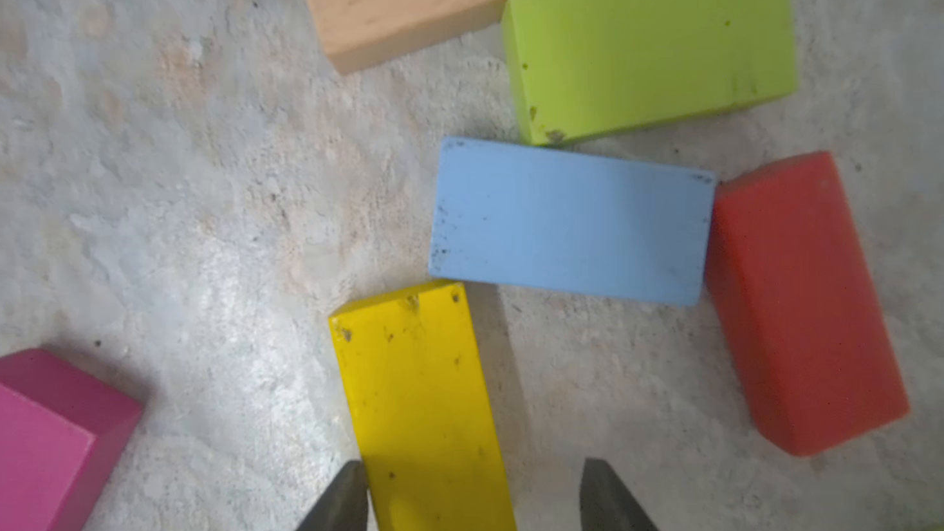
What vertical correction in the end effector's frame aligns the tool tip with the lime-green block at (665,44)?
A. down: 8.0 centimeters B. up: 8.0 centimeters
B
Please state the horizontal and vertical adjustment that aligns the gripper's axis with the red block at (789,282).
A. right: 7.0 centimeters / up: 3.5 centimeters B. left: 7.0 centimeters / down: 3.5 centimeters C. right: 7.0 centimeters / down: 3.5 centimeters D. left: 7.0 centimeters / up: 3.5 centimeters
A
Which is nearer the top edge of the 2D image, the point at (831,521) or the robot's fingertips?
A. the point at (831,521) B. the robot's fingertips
B
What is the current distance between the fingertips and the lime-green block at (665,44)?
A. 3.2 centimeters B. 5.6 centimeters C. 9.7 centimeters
C
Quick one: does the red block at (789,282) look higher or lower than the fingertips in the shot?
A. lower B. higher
B
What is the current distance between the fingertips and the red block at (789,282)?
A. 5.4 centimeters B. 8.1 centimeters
B
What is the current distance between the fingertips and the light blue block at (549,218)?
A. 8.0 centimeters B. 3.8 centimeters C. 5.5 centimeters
C
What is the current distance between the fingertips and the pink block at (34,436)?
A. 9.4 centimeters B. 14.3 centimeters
A
